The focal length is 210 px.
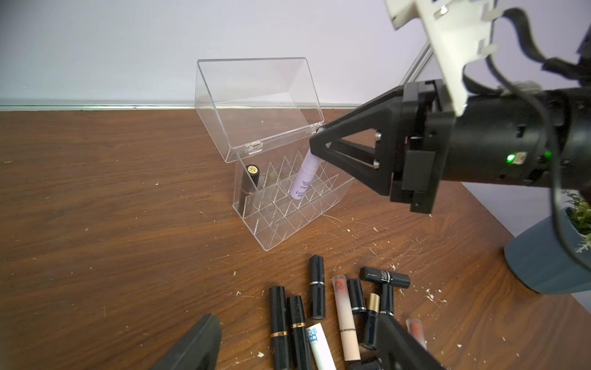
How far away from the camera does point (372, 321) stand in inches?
10.37

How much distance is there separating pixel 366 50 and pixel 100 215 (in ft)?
2.157

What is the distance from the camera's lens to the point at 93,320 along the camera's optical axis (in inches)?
7.99

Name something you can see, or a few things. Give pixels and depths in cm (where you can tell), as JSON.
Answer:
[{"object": "organizer", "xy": [287, 221]}, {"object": "lavender lipstick", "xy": [304, 179], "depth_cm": 22.6}]

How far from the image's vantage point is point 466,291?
364 millimetres

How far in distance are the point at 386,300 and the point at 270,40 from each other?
0.499 m

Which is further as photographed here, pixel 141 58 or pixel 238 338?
pixel 141 58

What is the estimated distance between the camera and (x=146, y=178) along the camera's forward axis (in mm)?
307

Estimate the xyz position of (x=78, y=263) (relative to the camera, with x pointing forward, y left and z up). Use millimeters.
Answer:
(226, 237, -62)

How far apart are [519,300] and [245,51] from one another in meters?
0.705

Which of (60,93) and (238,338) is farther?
(60,93)

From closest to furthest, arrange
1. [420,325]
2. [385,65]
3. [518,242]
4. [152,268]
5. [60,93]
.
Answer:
[152,268]
[420,325]
[60,93]
[518,242]
[385,65]

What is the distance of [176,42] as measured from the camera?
0.370 m

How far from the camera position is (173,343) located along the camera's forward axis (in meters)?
0.211

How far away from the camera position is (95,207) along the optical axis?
263mm

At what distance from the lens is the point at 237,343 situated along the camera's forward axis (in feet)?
0.739

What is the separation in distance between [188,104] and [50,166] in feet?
0.754

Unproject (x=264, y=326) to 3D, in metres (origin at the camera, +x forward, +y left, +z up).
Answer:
(0.242, 0.036, -0.136)
